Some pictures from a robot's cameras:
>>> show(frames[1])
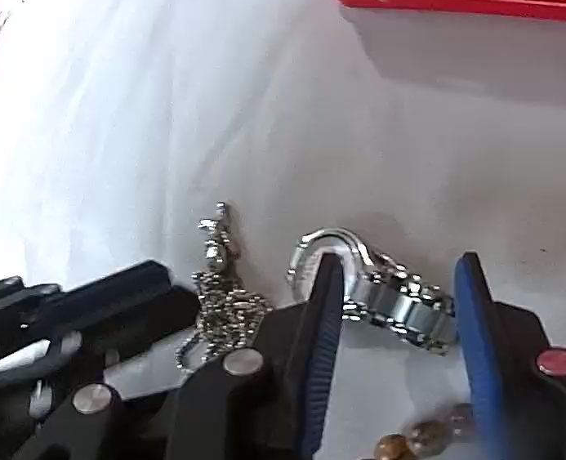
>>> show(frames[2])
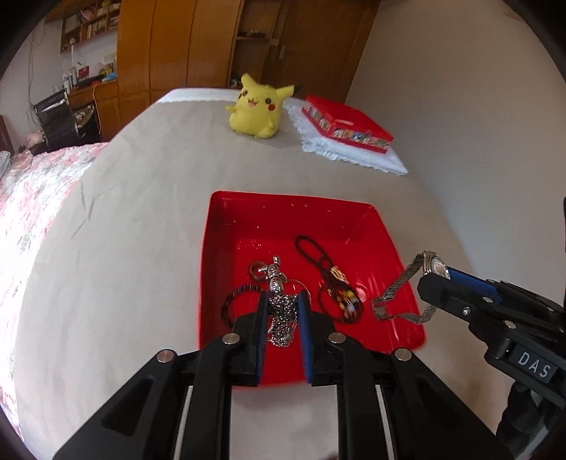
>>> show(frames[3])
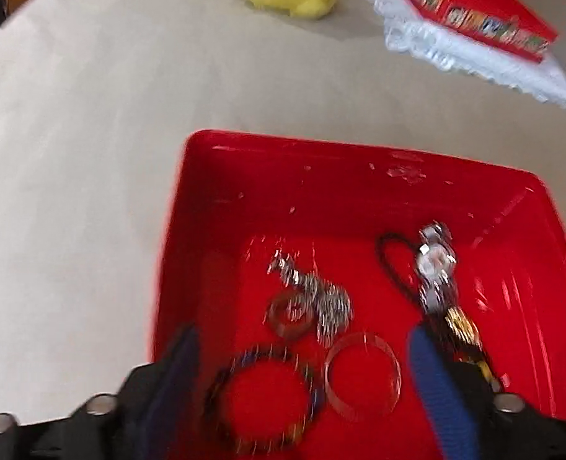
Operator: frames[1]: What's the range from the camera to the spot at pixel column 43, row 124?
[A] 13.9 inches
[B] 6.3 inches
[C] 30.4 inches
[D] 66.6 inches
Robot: A
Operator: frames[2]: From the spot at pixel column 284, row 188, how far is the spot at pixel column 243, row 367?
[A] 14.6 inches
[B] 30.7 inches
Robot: A
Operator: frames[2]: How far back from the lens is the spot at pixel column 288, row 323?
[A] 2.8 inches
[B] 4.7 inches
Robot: B
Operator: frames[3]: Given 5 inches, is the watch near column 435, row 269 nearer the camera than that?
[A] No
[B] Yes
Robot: A
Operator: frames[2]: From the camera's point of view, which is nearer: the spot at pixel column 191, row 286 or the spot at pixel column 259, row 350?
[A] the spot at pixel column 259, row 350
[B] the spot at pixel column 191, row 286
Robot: A
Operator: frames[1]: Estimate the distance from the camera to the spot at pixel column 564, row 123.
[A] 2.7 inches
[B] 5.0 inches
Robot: B
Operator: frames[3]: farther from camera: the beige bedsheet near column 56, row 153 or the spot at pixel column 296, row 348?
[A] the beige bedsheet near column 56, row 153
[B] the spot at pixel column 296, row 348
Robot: A
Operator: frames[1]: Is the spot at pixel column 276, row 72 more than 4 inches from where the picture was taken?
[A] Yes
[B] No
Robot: A
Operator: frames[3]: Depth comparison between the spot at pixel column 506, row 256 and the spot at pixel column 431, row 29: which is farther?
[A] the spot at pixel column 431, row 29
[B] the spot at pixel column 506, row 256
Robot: A
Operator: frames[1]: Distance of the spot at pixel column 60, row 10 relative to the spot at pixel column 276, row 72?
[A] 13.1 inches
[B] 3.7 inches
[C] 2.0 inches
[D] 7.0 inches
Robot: A
